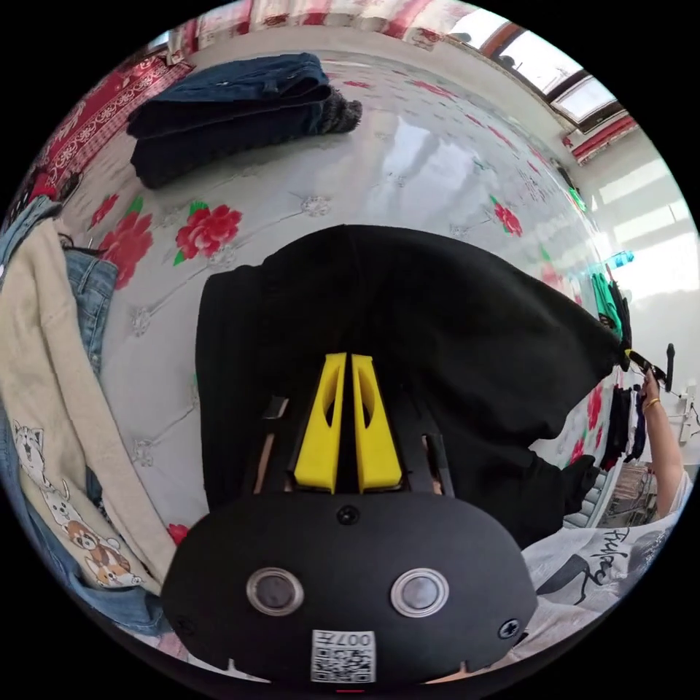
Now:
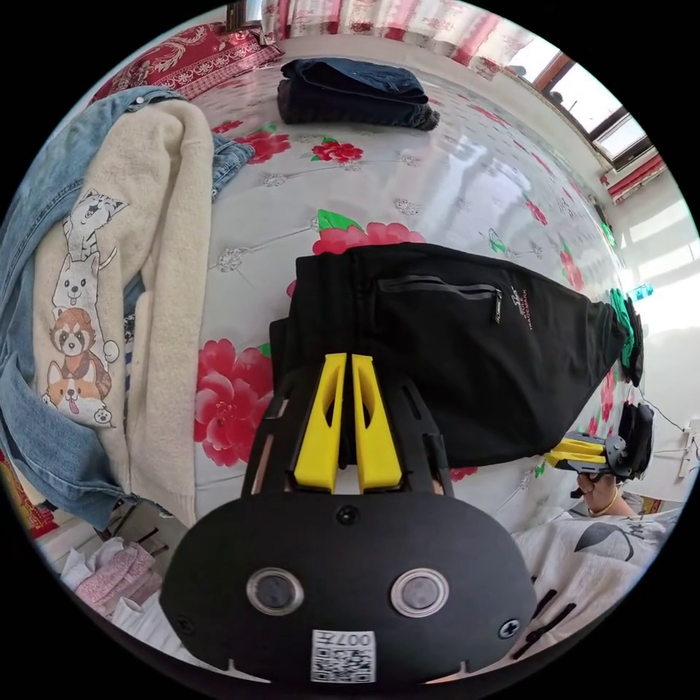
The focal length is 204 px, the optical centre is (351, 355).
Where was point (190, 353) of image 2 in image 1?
[163, 538]
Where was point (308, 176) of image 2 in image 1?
[172, 304]
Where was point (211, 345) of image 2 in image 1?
[173, 527]
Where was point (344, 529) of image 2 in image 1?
on the gripper
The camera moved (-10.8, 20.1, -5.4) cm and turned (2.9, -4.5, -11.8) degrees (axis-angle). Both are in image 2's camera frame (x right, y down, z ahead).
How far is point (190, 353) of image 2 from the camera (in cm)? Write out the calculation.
Same point in image 1: (163, 538)
Lens distortion: too large to triangulate
Depth by eye ≈ 19.1 cm
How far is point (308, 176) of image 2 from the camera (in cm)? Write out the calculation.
Same point in image 1: (172, 304)
Lens distortion: too large to triangulate
Depth by eye ≈ 25.4 cm
